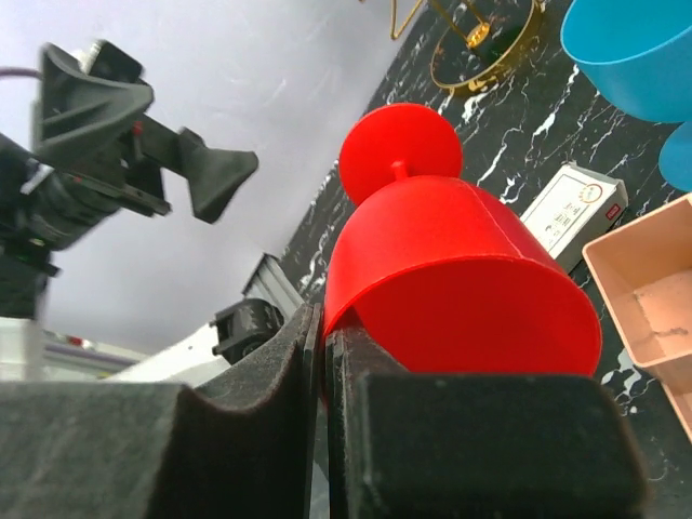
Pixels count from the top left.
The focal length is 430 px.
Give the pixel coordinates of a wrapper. I'd need a view that shows the wrapper, and this one doesn't.
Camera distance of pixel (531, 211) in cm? 37.7 cm
